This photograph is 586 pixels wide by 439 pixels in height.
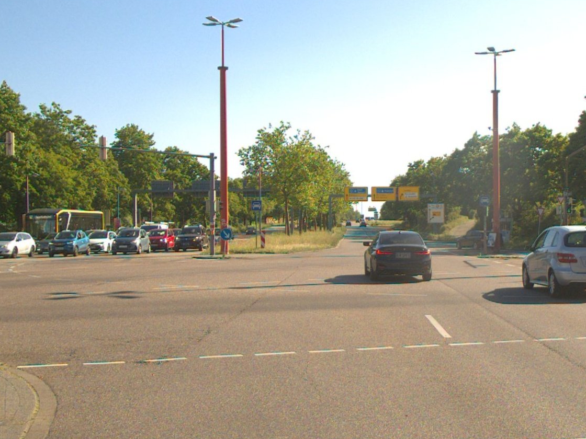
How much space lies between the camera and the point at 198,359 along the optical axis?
10.2 m

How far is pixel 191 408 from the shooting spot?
7.61 m

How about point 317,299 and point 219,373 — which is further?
point 317,299

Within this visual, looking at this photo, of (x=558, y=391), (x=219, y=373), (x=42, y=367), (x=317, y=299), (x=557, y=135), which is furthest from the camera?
(x=557, y=135)

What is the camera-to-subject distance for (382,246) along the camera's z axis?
24109 millimetres

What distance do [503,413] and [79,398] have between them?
3898 millimetres

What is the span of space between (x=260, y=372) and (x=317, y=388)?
45.5 inches

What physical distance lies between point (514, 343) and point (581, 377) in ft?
8.57

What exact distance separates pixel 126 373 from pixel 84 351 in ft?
6.83

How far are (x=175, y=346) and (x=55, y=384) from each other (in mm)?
2719

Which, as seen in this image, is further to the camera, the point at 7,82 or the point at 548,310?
the point at 7,82

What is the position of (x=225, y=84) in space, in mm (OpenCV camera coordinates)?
(-3800, -7305, 48370)

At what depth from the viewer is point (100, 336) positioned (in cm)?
1250

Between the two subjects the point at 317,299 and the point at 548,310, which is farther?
the point at 317,299

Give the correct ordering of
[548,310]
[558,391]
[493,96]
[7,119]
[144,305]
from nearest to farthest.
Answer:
[558,391]
[548,310]
[144,305]
[493,96]
[7,119]

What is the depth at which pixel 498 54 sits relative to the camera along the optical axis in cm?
5511

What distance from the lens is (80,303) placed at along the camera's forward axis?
58.2 feet

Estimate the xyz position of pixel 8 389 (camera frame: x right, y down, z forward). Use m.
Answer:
(-2.80, 1.61, 8.55)

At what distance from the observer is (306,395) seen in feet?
26.2

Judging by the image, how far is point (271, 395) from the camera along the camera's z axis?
26.6 feet

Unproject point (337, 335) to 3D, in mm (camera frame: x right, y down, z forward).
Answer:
(660, 1641, 12493)

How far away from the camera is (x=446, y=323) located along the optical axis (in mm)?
13807

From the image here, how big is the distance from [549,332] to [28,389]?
25.6ft
